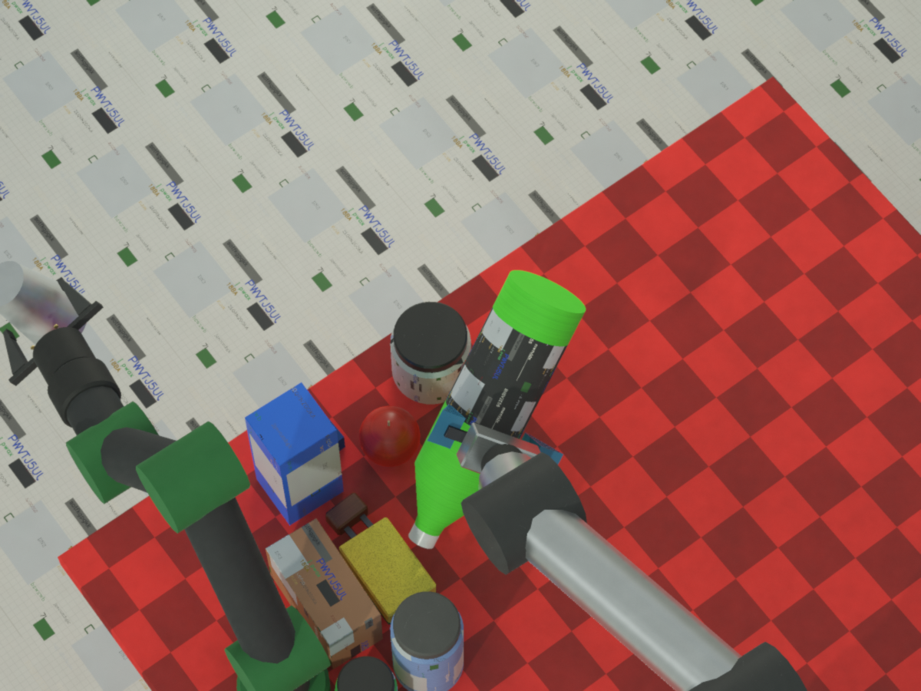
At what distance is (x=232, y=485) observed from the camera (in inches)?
92.63

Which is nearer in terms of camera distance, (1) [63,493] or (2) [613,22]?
(1) [63,493]

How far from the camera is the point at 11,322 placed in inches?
106.58

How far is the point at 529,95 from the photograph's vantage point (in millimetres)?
3707

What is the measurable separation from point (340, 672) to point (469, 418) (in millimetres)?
293

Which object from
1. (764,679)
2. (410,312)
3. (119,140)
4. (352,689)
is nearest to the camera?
(764,679)

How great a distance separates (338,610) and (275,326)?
98.0 cm

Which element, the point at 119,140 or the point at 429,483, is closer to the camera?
the point at 429,483

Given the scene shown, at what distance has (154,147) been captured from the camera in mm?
3671

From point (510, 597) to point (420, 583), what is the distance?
0.330 ft

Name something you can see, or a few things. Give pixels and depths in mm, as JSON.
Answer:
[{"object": "jar", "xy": [428, 351], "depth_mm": 2736}]

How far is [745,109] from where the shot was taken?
2.97m

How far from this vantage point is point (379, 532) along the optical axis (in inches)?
106.98

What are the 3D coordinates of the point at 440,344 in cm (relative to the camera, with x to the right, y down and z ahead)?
(-2.2, -0.1, 273.9)

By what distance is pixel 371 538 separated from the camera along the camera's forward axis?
2714 mm

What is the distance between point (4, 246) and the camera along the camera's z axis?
11.816 feet

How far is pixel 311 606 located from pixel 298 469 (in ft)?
0.47

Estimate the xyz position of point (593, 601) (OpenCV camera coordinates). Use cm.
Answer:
(12.6, 24.2, 238.9)
